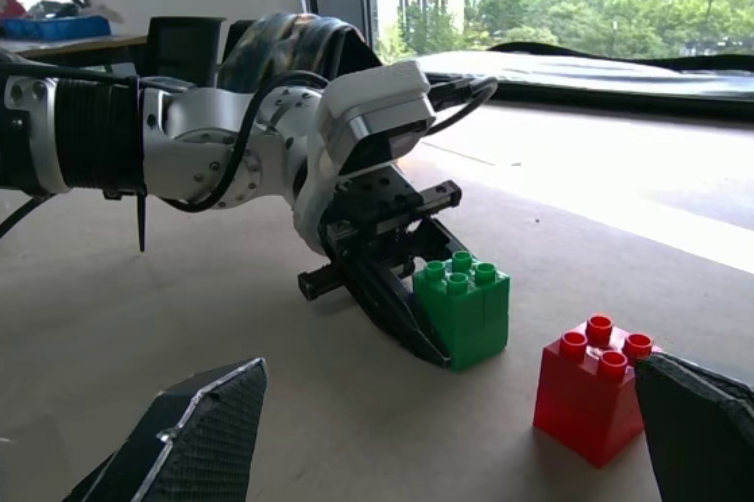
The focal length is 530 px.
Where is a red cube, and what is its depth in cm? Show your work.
Location: (592, 385)
Endpoints: (583, 457), (602, 314)
Size in the image = sqrt((602 - 583)^2 + (457 - 314)^2) = 144 px
True size: about 5.2 cm
Distance from the camera = focal length * true size / size in the image = 530 * 5.2 / 144 = 19.1 cm
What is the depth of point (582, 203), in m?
0.394
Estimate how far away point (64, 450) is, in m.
0.208
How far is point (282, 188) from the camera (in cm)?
32.1
